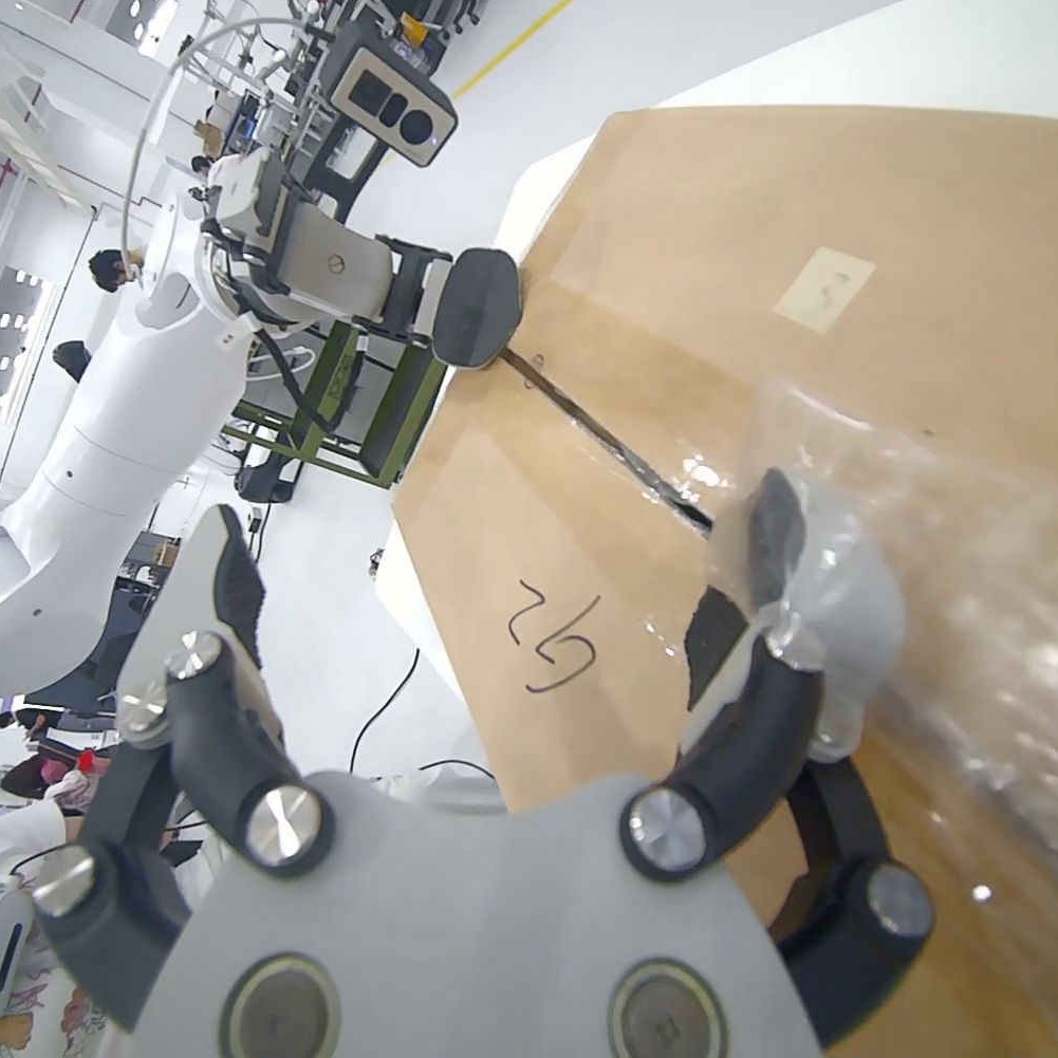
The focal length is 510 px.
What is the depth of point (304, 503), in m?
3.02
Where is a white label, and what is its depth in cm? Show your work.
Pixel: (831, 280)
Opposite edges: (798, 323), (849, 255)
Size in pixels = √((849 - 798)² + (323 - 255)²) = 85 px
True size ≈ 2.1 cm
Depth = focal length · true size / size in pixels = 510 · 2.1 / 85 = 12.6 cm
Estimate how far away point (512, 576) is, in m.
0.20
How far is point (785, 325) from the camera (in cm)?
13.0
